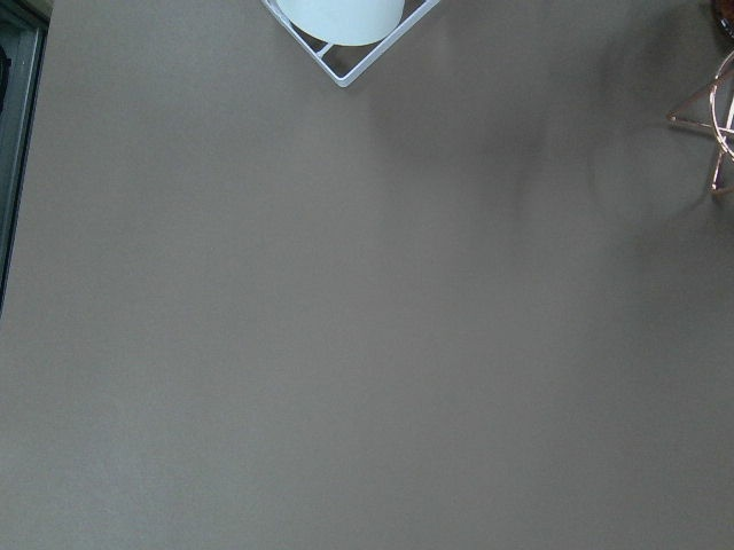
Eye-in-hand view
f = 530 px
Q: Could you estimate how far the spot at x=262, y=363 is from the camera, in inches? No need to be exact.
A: 15 inches
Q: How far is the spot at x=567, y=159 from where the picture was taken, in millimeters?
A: 373 millimeters
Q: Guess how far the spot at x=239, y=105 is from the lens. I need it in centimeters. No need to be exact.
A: 39 centimeters
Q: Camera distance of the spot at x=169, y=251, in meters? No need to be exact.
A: 0.39 meters
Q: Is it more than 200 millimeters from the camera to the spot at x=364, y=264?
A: yes
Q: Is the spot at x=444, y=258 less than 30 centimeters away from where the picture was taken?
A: no
